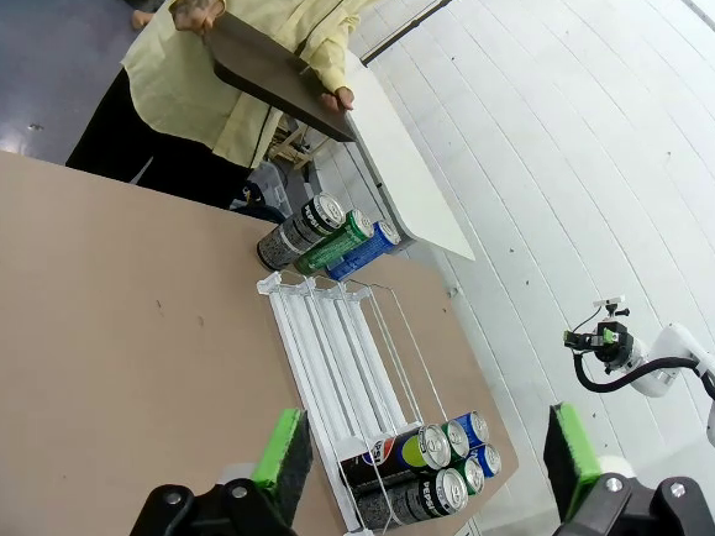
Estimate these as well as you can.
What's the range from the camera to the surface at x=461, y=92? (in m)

2.36 metres.

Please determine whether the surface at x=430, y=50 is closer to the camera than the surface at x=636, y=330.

Nope.

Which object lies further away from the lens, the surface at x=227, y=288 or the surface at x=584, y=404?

The surface at x=584, y=404.

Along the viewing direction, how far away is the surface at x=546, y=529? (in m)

1.66 metres.

